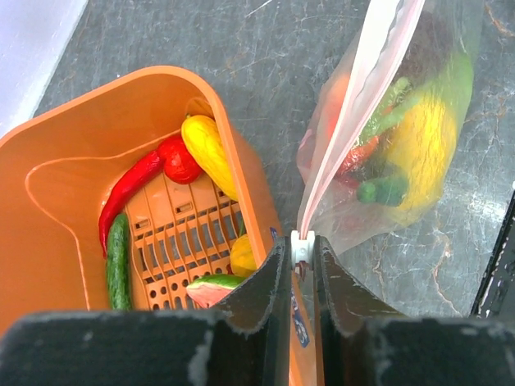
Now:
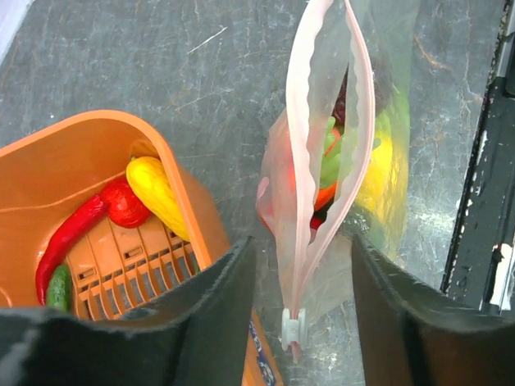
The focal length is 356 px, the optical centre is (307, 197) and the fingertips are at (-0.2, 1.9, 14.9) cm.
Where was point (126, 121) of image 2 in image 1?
[185, 77]
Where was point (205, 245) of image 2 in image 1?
[251, 204]
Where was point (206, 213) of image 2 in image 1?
[254, 175]
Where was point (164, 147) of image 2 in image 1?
[218, 105]
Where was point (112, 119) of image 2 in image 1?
[172, 74]
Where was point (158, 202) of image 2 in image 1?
[209, 159]
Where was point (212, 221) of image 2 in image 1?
[259, 184]
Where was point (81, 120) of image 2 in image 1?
[144, 74]
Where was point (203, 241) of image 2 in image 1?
[250, 200]
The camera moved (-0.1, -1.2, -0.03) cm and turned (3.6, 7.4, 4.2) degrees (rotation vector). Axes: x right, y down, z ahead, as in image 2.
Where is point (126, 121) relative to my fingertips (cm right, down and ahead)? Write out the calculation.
In image 1: (185, 77)
Lens distortion: small
With the camera's turn undone = (185, 77) rotated by (-3.6, -7.4, -4.2) degrees = (126, 107)
Shift in y = 107 - 121 = -14 px
Pixels from centre = 107 - 197 = -90 px
Depth = (focal length * move down - pixels from centre * move ahead) / shift = (356 * (-1.2) - (-90) * (-0.03)) / (-14) = (-427.2 - 2.7) / (-14) = -429.9 / (-14) = 30.7 cm
Right of the camera = (x - centre x) * depth / focal length = (126 - 307) * 30.7 / 356 = -15.6 cm
Down from the camera = (y - centre y) * depth / focal length = (121 - 197) * 30.7 / 356 = -6.6 cm
From the fingertips = (right, down, depth) - fingertips = (-15.6, -6.6, 30.7) - (-0.2, 1.9, 14.9) = (-15.4, -8.5, 15.8) cm
Would closing now pinch that exact spot? no
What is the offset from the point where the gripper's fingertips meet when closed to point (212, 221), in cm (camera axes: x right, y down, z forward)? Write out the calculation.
In image 1: (259, 184)
Lens distortion: small
With the camera's turn undone = (259, 184) rotated by (-3.6, -7.4, -4.2) degrees = (211, 212)
Shift in y = 212 - 221 = -9 px, too small to triangulate
Depth ~ 36.9 cm
Right of the camera = (x - centre x) * depth / focal length = (212 - 307) * 36.9 / 356 = -9.8 cm
Down from the camera = (y - centre y) * depth / focal length = (221 - 197) * 36.9 / 356 = 2.5 cm
From the fingertips = (right, down, depth) - fingertips = (-9.8, 2.5, 36.9) - (-0.2, 1.9, 14.9) = (-9.6, 0.6, 22.0) cm
Would closing now pinch that exact spot? no
